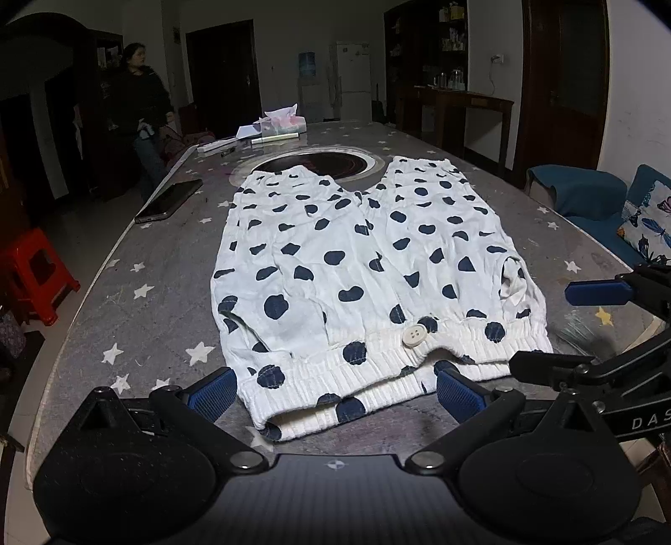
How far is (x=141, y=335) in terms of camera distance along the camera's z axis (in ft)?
0.797

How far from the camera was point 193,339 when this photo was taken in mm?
237

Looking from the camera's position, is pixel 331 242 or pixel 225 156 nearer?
pixel 331 242

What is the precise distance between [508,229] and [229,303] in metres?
0.345

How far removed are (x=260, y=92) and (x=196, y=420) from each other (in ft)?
16.703

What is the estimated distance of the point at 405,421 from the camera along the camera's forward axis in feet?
0.575

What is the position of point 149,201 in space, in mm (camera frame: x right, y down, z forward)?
(-394, -197, 547)

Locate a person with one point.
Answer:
[141, 97]

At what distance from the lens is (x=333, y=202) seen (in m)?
0.397

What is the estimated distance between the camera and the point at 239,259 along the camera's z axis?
310 millimetres

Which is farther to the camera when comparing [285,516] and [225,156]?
[225,156]

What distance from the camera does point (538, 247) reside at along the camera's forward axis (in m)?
0.326

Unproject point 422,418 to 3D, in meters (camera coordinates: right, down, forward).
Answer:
(0.052, 0.075, 0.176)

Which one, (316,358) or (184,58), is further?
(184,58)

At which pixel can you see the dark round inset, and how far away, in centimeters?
[323, 164], 61.0 centimeters

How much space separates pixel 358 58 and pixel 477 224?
180.75 inches

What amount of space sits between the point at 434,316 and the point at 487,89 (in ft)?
9.928

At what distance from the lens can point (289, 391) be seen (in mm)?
172

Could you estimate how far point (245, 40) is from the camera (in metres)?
3.341

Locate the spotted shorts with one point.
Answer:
[357, 268]
